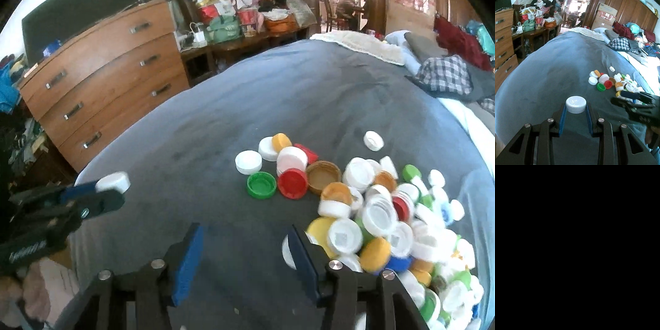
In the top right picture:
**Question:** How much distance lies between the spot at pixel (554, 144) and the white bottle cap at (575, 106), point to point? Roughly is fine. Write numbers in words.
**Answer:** Ninety-two millimetres

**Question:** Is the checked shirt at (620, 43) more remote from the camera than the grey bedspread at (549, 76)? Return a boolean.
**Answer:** True

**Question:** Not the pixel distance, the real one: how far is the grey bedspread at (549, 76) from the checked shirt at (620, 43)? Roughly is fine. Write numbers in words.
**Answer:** Seven hundred ninety-one millimetres

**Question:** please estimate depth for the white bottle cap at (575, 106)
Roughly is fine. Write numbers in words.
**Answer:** One hundred eight millimetres

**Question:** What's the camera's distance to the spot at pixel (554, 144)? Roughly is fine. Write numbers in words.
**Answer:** One hundred seven millimetres

